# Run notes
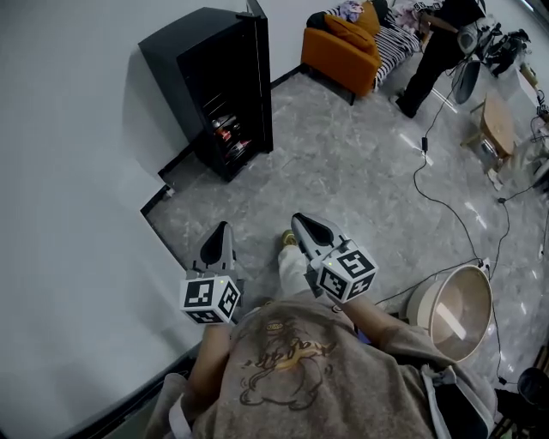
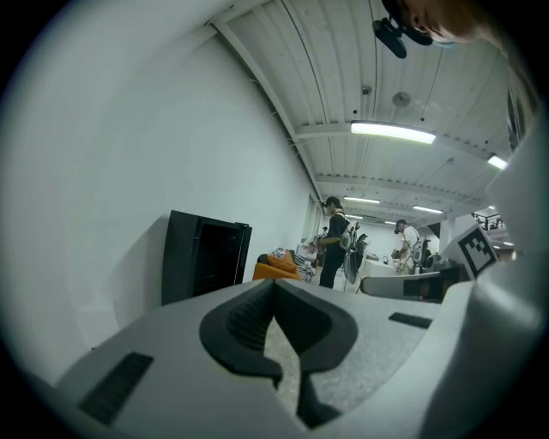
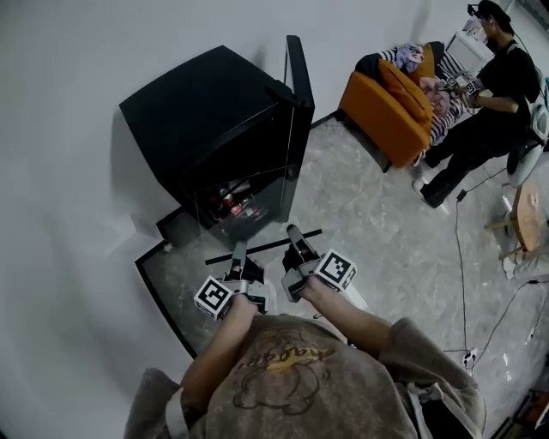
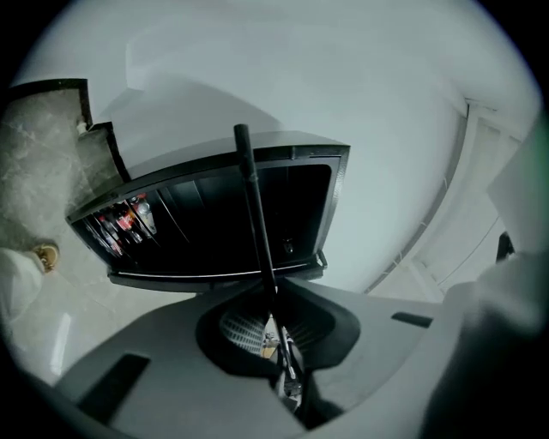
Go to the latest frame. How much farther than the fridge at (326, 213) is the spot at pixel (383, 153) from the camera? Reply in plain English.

Depth difference is 0.28 meters.

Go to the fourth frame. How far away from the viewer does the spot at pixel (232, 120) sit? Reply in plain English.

Around 0.45 meters.

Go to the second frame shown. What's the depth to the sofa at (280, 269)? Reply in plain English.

It's about 1.68 meters away.

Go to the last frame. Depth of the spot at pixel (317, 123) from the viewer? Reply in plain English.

It's about 0.49 meters away.

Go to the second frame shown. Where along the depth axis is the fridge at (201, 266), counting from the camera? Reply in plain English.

Looks like 0.91 meters.

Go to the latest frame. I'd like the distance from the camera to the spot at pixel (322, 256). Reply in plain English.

That's 0.41 meters.

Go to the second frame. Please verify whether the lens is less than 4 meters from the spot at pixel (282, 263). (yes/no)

Yes

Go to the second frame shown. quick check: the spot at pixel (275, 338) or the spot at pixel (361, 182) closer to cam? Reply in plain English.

The spot at pixel (275, 338) sits closer.

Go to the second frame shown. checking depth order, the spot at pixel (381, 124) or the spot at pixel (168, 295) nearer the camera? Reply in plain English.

the spot at pixel (168, 295)

